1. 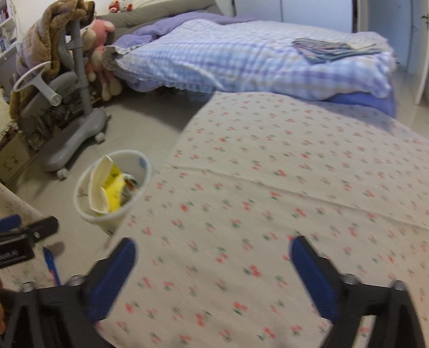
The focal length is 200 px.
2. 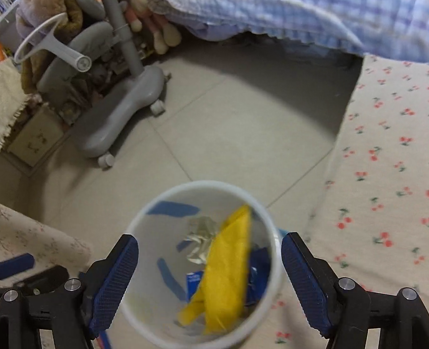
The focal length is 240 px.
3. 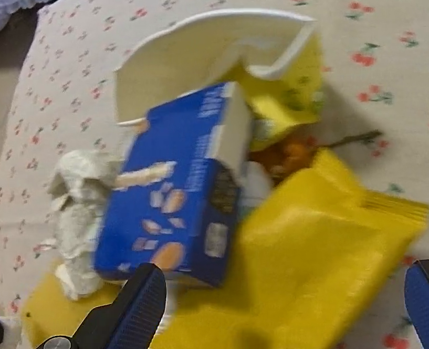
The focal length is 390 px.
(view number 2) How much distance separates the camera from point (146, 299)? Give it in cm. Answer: Roughly 26.3 centimetres.
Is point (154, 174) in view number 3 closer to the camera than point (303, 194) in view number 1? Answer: Yes.
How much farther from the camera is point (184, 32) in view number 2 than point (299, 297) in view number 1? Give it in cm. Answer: 110.8 centimetres.
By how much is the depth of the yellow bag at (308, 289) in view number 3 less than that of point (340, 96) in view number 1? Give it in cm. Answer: 25.3 centimetres.
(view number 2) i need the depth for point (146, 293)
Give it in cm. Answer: Roughly 27.1 centimetres.
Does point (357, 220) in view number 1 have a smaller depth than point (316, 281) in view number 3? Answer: No.
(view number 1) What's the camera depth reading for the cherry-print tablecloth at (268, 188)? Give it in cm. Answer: Roughly 28.3 centimetres.
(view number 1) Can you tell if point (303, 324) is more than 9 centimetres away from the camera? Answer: Yes.
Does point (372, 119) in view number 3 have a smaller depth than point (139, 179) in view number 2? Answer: Yes.
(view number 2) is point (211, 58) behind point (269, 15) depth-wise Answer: Yes.
